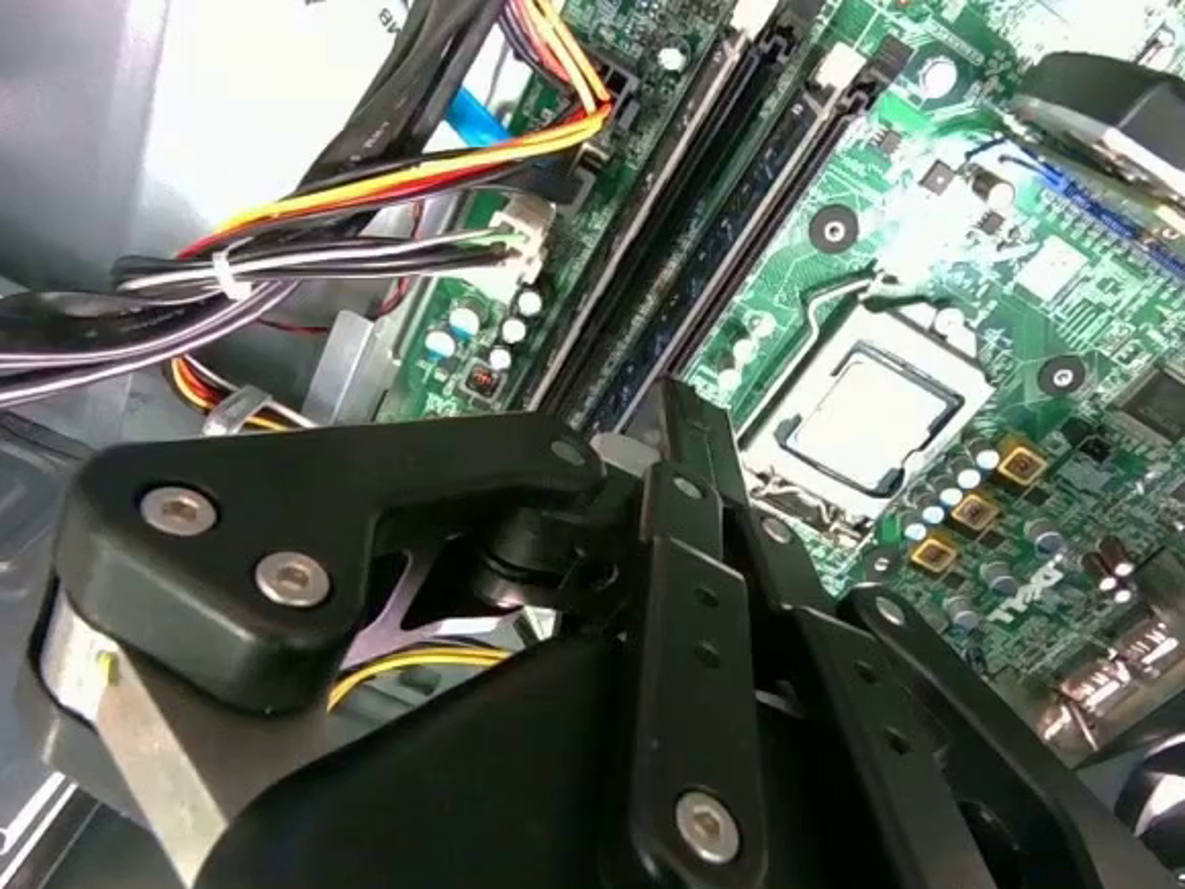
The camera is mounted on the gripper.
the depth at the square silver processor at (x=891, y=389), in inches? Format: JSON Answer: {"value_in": 8.4}
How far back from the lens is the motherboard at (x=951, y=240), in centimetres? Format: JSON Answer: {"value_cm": 19.7}
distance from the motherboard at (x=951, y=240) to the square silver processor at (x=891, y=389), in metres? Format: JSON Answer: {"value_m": 0.040}
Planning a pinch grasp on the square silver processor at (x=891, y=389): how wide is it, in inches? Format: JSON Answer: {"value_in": 2.2}
